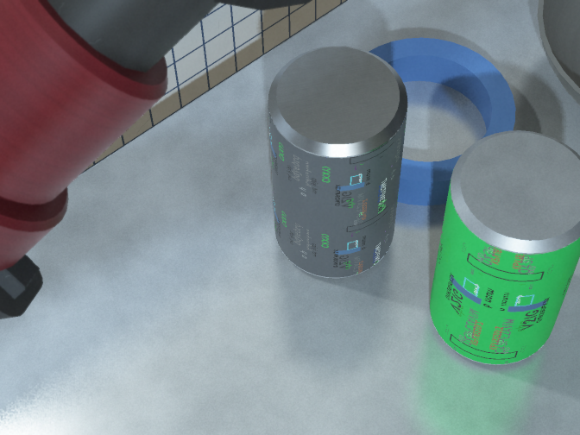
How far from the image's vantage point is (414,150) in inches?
27.22

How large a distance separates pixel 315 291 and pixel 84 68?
33.9 centimetres

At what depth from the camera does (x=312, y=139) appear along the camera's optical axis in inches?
21.53

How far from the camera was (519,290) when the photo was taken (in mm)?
546

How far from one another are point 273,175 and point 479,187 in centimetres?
11.8

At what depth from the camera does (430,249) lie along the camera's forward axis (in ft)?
2.153

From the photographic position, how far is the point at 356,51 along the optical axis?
0.574 m

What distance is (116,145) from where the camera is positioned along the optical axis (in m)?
0.774

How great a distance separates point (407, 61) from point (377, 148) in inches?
6.56

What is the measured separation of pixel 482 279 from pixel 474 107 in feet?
0.614

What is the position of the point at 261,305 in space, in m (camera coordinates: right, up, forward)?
(-0.015, -0.047, 0.640)

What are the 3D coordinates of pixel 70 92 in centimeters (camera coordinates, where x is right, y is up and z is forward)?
(-6.0, 3.4, 32.5)

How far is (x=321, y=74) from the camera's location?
567mm

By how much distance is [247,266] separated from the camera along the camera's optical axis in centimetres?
65.2
